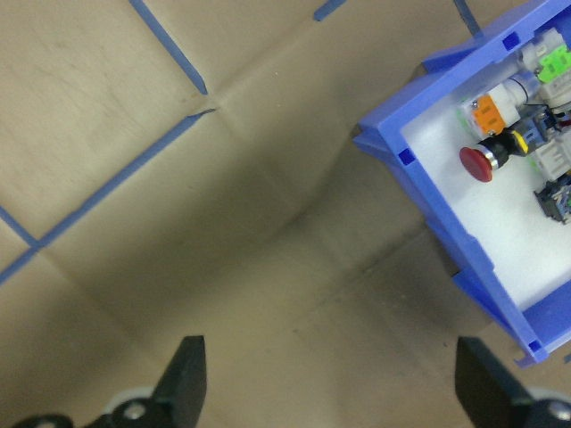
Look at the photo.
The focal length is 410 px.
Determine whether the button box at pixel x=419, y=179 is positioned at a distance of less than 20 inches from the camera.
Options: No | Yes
Yes
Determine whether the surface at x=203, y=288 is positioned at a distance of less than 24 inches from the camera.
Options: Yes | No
Yes
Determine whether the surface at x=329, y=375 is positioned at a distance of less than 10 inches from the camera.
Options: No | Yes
No
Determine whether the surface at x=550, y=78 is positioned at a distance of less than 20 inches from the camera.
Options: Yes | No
Yes
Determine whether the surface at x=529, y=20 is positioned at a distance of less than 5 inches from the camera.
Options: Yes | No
No
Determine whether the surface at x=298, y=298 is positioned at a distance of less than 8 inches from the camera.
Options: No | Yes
No
